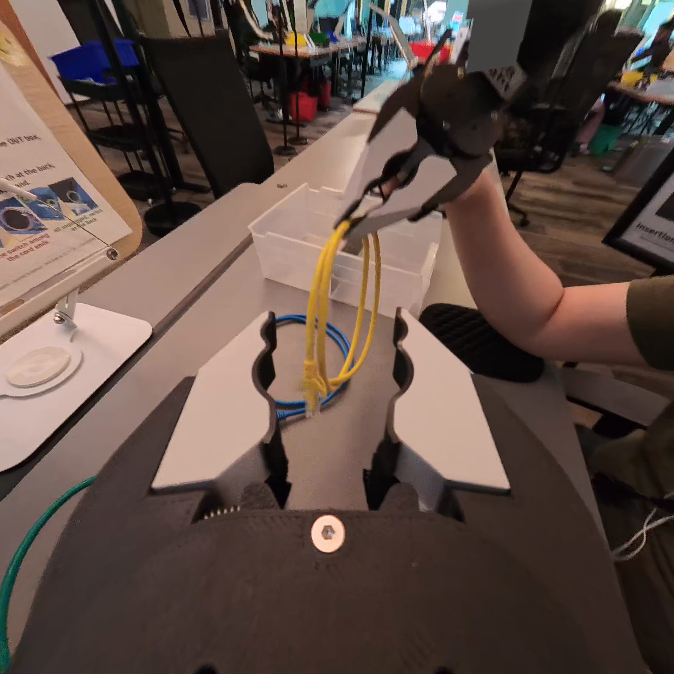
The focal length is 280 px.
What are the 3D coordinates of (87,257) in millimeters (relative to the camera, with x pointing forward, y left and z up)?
(295, 260, 83)

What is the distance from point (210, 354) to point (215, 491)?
1.217 ft

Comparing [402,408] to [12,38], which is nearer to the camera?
[402,408]

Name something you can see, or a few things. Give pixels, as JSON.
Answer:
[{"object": "clear plastic bin", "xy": [291, 248]}, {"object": "yellow cord", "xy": [364, 291]}, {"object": "blue cord", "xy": [341, 343]}]

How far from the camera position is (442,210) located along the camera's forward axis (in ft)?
2.467

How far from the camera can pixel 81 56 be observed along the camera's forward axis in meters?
1.563

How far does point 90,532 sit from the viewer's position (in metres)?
0.054

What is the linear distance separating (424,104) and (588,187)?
400.4cm

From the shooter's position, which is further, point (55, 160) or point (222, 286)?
point (222, 286)

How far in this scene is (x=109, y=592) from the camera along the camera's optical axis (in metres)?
0.044

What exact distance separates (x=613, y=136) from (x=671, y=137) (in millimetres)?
649

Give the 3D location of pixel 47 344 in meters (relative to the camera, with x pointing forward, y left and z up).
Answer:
(0.384, 0.392, -0.010)

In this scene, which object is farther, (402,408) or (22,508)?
(22,508)

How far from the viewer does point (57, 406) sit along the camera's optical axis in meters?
0.331

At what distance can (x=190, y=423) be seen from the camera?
7.5 centimetres

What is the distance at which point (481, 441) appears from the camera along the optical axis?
7.0cm

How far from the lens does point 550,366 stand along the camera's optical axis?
42.8 centimetres

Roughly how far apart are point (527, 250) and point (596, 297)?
4.06 inches
